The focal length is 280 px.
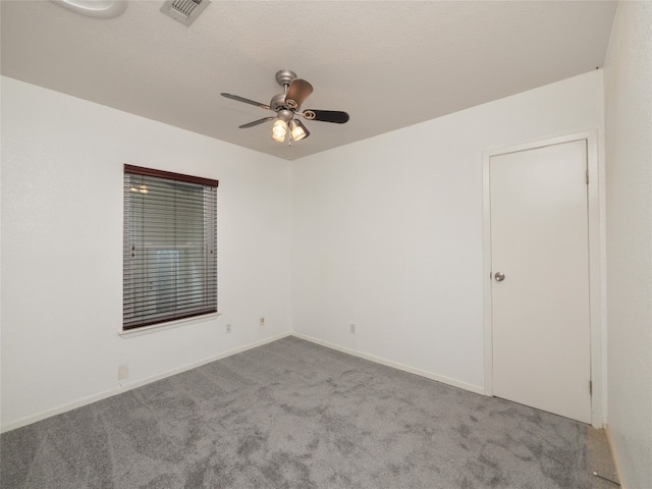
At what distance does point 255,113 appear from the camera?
2.75m

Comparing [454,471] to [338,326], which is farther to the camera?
[338,326]

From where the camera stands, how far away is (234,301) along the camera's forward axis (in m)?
3.64

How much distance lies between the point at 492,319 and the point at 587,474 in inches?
44.1

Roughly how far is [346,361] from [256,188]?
8.47ft

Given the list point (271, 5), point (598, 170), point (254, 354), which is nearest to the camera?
point (271, 5)

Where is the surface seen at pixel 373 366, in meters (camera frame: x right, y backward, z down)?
(0.55, -3.21, 1.41)

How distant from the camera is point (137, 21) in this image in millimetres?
1636

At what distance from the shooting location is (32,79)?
2.18 m

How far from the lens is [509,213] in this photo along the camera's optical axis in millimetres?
2455

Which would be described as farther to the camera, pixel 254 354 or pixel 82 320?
pixel 254 354

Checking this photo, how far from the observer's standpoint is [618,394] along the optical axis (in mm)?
1635

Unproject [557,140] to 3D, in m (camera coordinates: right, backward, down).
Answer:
(1.87, -2.23, -0.84)

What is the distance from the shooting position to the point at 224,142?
11.6ft

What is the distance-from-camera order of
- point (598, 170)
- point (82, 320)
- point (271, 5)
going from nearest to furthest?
point (271, 5), point (598, 170), point (82, 320)

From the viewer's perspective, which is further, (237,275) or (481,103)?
(237,275)

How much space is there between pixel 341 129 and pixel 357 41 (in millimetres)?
1380

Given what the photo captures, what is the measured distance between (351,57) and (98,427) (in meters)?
3.34

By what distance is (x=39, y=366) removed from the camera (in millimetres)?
2254

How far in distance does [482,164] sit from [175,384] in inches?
145

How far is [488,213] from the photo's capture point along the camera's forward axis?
2551mm

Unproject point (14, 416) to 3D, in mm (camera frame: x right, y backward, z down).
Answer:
(-2388, -2127, 1317)

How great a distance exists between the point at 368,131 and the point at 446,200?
120 centimetres
